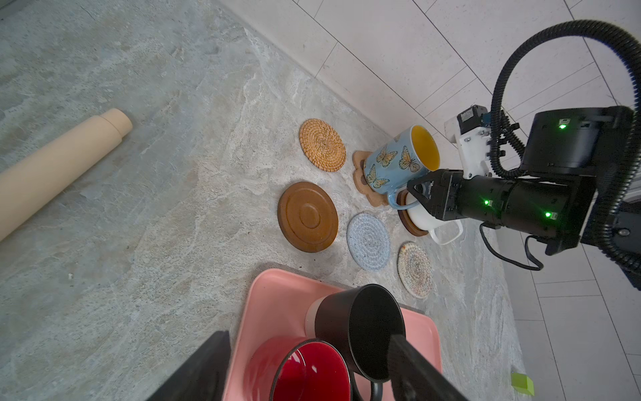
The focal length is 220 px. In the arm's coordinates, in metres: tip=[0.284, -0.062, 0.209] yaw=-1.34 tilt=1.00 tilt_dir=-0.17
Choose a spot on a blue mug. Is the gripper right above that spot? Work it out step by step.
Blue mug: pixel (394, 166)
Where the gripper would land: (211, 331)
Offset right in the image ≈ 0.253 m
Offset up in the image ≈ 0.246 m
Image right, in the arm's axes = (cos(yaw), sin(yaw)) = (cos(-1.34), sin(-1.34)) = (0.229, -0.973)
Image up, in the arm's axes = (-sin(yaw), cos(yaw)) = (0.973, 0.229)
Move = offset right · image right + offset up · image up = 0.253 · (0.229, -0.973) + 0.246 · (0.973, 0.229) = (0.297, -0.190) m
Target = tip + move = (0.284, -0.062) + (0.297, -0.190) = (0.581, -0.252) m
Distance to move = √(0.297² + (-0.190)²) = 0.353 m
Lined up (within 0.02 m)? 0.353 ≥ 0.02, so no
